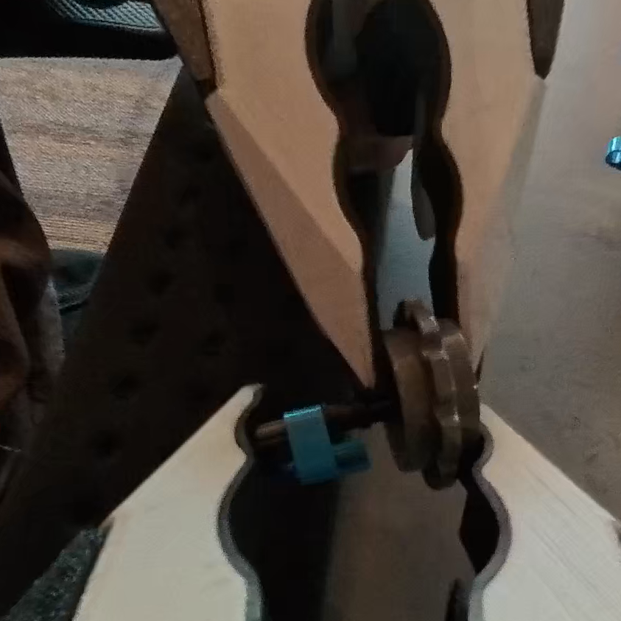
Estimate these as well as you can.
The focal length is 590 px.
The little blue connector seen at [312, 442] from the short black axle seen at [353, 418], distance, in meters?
0.010 m
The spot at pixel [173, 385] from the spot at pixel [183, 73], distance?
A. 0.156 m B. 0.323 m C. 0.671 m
A
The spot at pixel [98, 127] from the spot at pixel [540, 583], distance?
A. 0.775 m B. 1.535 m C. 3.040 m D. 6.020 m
B
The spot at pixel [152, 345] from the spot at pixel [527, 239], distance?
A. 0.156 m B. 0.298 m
A
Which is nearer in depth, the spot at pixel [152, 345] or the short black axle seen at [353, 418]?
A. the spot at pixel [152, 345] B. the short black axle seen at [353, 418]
B
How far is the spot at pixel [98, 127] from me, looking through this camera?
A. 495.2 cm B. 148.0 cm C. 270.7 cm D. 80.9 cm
B
